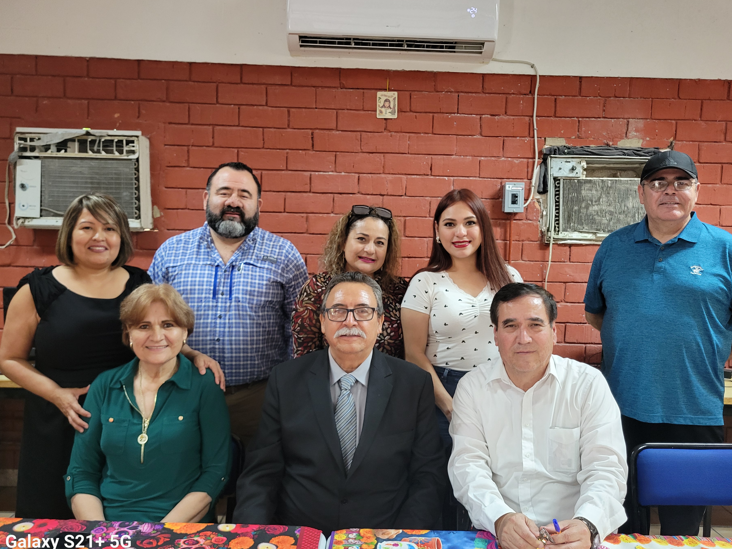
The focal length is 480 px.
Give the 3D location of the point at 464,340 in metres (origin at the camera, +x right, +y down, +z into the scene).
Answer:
(0.43, 0.28, 2.05)

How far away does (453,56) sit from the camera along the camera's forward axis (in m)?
3.01

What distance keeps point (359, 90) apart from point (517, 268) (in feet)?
5.14

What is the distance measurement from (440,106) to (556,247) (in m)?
1.21

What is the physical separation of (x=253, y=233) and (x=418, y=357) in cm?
102

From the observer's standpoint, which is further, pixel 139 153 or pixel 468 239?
pixel 139 153

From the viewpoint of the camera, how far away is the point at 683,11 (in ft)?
10.1

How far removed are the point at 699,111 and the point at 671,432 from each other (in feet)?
7.44

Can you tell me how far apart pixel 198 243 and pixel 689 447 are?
2157 millimetres

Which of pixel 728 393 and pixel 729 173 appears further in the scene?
pixel 729 173

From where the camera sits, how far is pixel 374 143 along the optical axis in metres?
3.13

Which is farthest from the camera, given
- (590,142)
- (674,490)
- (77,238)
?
(590,142)

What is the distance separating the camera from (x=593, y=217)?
3.14 m

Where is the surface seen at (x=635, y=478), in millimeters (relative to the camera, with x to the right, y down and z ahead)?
(877, 663, 1529)

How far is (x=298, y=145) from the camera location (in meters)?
3.13

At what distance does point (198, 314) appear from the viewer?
2245mm

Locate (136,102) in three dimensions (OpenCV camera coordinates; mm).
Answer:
(-1458, -1094, 3110)

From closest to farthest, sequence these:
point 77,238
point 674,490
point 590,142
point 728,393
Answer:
1. point 674,490
2. point 77,238
3. point 728,393
4. point 590,142

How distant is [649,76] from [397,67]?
1.64 m

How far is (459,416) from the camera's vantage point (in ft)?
5.16

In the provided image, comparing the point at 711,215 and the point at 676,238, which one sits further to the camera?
the point at 711,215

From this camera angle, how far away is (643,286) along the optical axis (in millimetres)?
1998

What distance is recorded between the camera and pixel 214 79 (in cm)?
310
